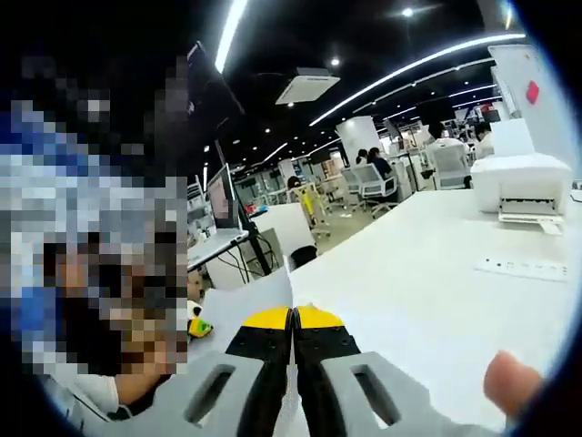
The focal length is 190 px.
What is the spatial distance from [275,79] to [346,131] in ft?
10.581

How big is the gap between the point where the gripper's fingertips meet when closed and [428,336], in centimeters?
22.3

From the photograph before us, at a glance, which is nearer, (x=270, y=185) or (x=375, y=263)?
(x=375, y=263)

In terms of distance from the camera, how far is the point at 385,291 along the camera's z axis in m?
0.328

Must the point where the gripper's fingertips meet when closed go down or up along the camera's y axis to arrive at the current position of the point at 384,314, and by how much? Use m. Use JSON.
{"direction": "down", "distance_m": 0.106}

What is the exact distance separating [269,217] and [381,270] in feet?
5.450

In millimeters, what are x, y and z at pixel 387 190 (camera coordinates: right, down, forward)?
(1527, -477, 2746)

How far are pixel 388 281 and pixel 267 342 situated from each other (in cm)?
36.0

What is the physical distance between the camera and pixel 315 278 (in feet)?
1.609

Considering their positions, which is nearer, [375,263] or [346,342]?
[346,342]

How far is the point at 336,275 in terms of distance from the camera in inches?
18.23

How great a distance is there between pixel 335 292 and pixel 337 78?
3469 millimetres

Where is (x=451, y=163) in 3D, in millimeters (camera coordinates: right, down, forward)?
(1796, -644, 1516)

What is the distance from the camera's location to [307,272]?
53.2cm

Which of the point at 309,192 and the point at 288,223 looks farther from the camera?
the point at 309,192

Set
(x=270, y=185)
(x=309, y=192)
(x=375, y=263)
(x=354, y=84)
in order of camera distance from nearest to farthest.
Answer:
1. (x=375, y=263)
2. (x=309, y=192)
3. (x=354, y=84)
4. (x=270, y=185)

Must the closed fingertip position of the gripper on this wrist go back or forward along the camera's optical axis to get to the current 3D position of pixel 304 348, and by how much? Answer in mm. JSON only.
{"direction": "back", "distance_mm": 58}

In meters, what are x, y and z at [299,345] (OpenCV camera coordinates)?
(0.004, 0.055, 0.072)

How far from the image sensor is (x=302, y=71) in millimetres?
2293

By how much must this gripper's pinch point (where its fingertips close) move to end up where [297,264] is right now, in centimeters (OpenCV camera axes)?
(5.3, 40.5, 185.4)

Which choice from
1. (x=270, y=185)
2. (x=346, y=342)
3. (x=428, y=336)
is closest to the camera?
(x=346, y=342)

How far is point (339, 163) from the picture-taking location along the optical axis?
5.294 m

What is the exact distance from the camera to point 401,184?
2916 mm

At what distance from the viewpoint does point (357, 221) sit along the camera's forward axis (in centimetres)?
316.4

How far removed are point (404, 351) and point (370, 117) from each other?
662.9cm

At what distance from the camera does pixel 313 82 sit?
2.555 m

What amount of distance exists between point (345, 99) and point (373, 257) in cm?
487.3
